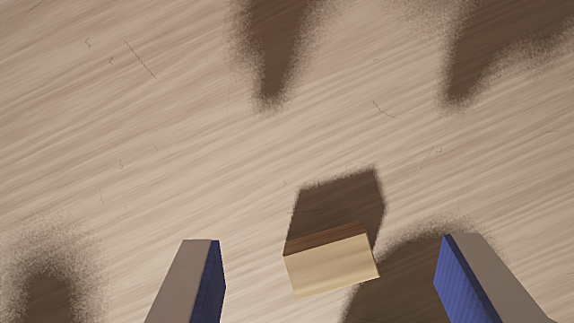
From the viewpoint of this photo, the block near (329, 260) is 14.4 centimeters away.
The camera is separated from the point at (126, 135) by 17.1 centimeters.
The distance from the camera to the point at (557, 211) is 16.3 centimeters.
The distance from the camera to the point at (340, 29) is 16.6 centimeters.
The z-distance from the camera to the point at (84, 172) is 17.2 centimeters.
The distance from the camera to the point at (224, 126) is 16.9 centimeters.
